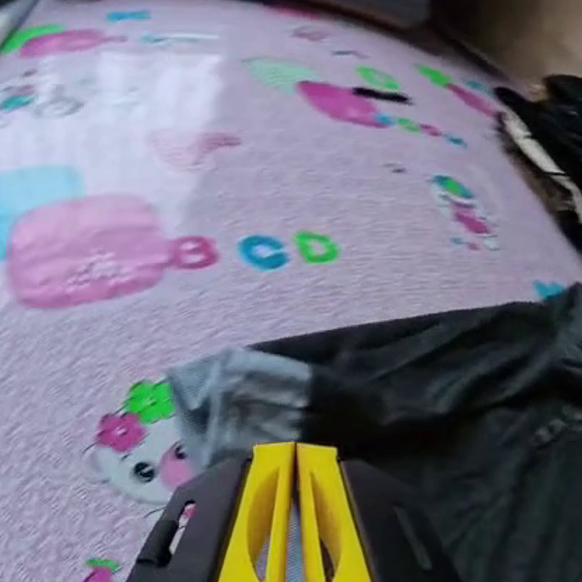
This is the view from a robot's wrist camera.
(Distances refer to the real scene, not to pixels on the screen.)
How far does the point at column 501, row 199 sit from the point at column 88, row 164? Tell me briefly.
Estimated: 595 mm.
How far does the point at column 353, row 340 sit from the point at column 109, row 350? Tell me briefly.
Estimated: 192 mm.
How far does the point at column 578, row 337 sit from the point at column 280, row 343? Tell me briefly.
Estimated: 427 mm.
Is the point at column 491, row 507 less than 200 mm away from where the picture was taken? (yes/no)
no
Camera-to-point at column 109, row 350 range? Tell me briefly.
Its depth is about 276 mm.
